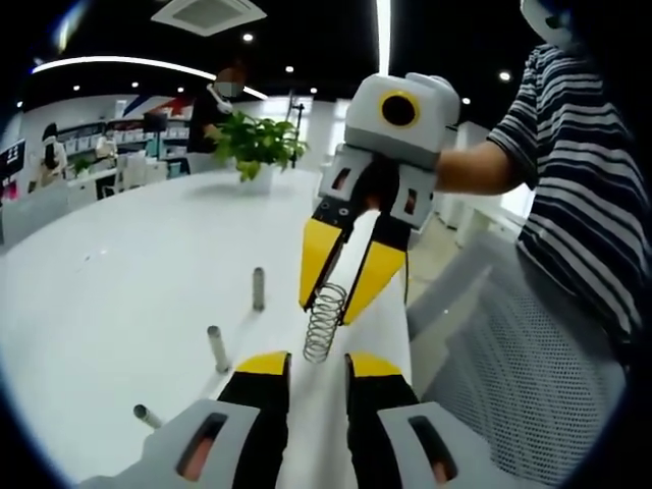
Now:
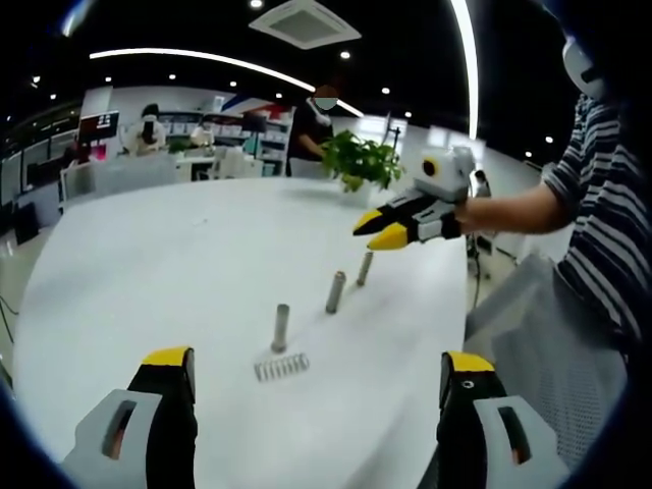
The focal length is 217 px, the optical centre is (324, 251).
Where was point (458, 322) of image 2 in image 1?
[398, 327]
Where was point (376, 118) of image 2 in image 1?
[279, 98]
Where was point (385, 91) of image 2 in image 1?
[289, 69]
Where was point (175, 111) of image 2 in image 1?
[79, 125]
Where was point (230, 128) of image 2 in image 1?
[133, 133]
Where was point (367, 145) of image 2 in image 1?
[261, 124]
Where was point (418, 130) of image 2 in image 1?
[323, 105]
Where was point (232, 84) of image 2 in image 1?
[134, 84]
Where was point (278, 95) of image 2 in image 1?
[180, 89]
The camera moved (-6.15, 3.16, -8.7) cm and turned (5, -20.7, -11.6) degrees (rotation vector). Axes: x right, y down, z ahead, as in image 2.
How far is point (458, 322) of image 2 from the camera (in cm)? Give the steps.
Same point in image 1: (398, 327)
Lens distortion: too large to triangulate
Depth by eye ≈ 29.1 cm
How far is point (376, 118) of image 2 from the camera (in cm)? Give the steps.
Same point in image 1: (279, 98)
Lens distortion: too large to triangulate
Depth by eye ≈ 440.5 cm
